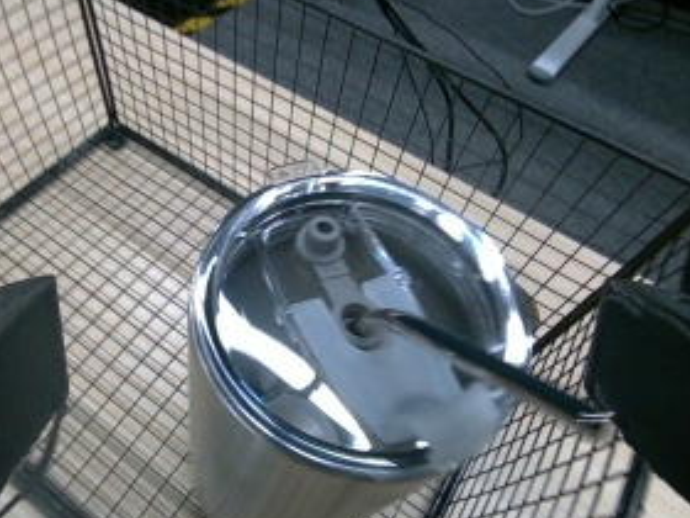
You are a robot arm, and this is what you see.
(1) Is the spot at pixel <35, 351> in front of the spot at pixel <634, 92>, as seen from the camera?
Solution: yes
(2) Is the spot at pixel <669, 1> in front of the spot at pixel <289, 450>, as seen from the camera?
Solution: no
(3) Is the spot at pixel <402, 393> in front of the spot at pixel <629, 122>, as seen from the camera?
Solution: yes
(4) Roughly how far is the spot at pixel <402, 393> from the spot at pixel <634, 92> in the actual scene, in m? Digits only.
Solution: 1.74
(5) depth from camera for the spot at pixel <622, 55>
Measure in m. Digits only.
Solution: 1.69
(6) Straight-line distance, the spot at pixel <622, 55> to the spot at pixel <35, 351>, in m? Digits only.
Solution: 1.94
